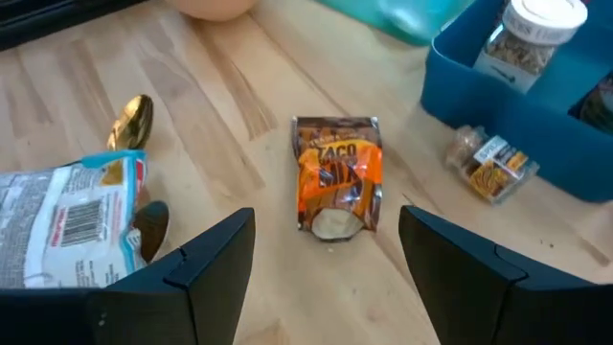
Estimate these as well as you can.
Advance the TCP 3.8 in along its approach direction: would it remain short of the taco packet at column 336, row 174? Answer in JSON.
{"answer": true}
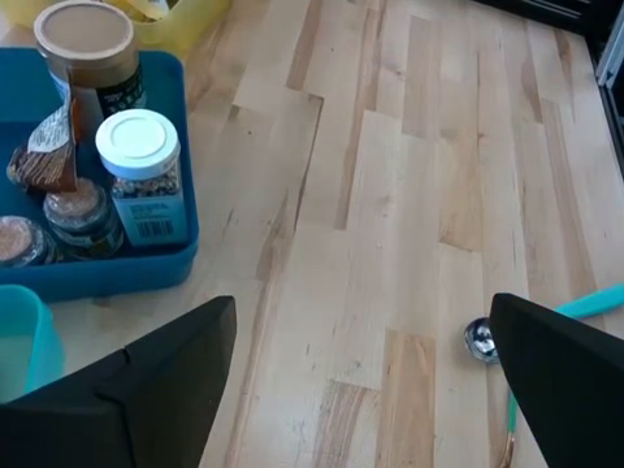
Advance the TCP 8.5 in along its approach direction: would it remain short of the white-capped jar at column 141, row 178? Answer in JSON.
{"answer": false}
